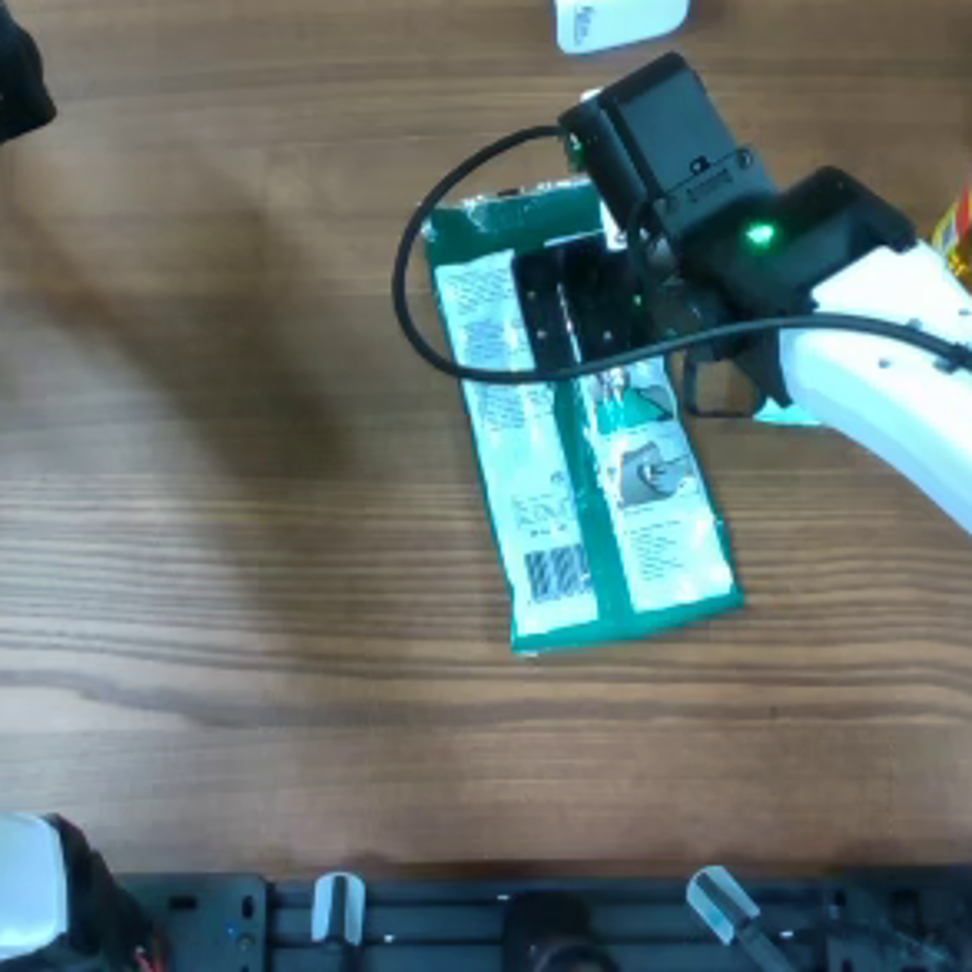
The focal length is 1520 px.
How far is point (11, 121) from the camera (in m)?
0.777
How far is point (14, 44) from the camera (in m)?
0.764
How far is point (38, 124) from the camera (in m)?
0.778
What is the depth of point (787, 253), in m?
0.561
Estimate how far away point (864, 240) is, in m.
0.556
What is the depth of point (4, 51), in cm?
76.5
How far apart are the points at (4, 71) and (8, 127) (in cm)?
2.9
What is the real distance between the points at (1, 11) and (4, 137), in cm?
6.5
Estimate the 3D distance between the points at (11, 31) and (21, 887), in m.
0.413
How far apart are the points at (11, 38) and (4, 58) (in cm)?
1.1
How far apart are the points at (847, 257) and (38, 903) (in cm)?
43.7
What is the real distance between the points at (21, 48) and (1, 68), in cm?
1.5
